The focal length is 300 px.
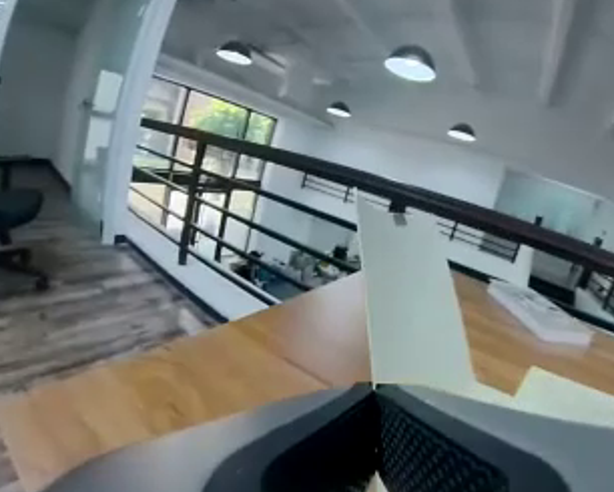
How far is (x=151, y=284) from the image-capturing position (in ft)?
6.68

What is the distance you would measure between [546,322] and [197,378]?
681 mm

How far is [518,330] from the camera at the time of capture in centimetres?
54.2

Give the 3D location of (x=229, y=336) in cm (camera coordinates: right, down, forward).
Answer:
(-9.5, 10.8, 36.4)

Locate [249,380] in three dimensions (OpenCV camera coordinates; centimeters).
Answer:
(-6.2, 13.7, 30.2)

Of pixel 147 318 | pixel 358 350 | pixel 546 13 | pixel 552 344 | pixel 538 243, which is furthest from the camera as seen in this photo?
pixel 546 13

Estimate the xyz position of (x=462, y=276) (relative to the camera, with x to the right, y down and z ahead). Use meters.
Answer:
(0.479, 0.098, 0.854)

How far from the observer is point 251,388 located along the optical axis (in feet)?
0.96

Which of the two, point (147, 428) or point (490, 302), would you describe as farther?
point (490, 302)

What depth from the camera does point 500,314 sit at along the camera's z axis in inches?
24.16

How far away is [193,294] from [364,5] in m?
4.53

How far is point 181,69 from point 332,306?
220.71 inches

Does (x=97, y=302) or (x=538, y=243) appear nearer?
(x=538, y=243)

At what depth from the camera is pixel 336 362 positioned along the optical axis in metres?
0.36

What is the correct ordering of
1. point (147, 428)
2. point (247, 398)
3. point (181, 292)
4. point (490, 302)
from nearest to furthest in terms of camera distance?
point (147, 428) < point (247, 398) < point (490, 302) < point (181, 292)

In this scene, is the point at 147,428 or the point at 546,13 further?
the point at 546,13

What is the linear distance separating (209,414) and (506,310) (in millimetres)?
703

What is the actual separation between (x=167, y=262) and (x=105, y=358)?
0.93 metres

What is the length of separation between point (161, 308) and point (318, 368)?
174.5 cm

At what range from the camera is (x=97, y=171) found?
7.551 ft

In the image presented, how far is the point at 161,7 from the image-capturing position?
6.130 feet

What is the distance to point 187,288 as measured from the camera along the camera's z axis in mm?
1915

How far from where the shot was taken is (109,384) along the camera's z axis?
24.9 cm
